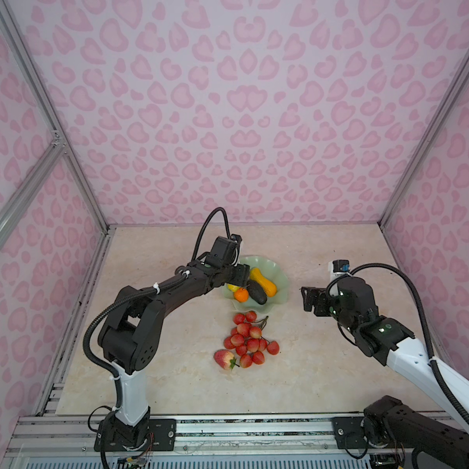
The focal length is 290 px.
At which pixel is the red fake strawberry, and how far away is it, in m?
(226, 359), 0.834 m
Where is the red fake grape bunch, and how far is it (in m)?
(246, 339), 0.867 m
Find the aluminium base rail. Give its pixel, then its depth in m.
(221, 437), 0.755 m
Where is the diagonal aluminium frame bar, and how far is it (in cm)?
(16, 200), 74.7 cm
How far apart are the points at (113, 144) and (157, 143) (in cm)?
15.1
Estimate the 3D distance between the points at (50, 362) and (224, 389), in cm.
55.6
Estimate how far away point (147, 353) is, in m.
0.524
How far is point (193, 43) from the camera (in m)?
0.787
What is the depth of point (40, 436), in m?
0.763
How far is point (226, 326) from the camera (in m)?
0.938
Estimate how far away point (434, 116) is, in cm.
92.0
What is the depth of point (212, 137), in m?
0.984
